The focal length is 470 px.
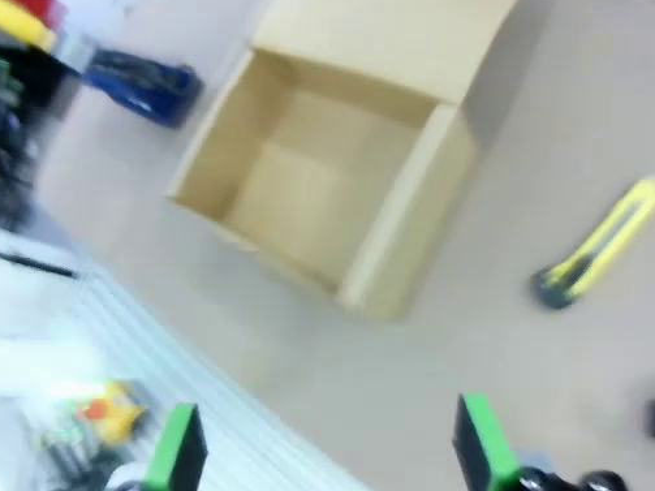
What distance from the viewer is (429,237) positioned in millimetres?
421

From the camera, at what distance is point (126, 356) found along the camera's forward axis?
75.4cm

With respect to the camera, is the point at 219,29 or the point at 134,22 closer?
the point at 219,29

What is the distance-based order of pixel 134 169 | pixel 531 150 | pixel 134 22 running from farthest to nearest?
pixel 134 22 > pixel 134 169 > pixel 531 150

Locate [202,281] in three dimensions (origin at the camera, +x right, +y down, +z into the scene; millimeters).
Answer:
(-146, 42, 537)

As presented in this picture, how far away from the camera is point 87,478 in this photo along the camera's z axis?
0.709 m

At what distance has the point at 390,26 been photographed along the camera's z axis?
1.309 ft

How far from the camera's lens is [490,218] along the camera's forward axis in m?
0.407

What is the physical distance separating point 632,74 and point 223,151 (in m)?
0.430

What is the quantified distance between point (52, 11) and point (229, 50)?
1335mm

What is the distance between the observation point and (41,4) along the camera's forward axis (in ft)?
4.369

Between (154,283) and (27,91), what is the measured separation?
1.416 meters

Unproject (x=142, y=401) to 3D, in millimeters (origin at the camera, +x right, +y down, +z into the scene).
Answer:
(-309, 258, 715)

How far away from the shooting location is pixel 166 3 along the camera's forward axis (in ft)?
2.319

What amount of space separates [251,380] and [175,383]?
279mm

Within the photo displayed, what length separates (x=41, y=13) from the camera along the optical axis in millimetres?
1343

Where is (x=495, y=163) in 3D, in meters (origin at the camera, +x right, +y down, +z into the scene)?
(0.156, -0.077, 0.416)

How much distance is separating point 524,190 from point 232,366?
1.141 feet

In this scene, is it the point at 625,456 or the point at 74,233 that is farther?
the point at 74,233

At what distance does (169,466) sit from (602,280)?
36.9cm

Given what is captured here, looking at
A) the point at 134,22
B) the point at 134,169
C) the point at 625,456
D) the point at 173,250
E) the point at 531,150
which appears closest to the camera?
the point at 625,456

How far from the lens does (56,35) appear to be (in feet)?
4.646
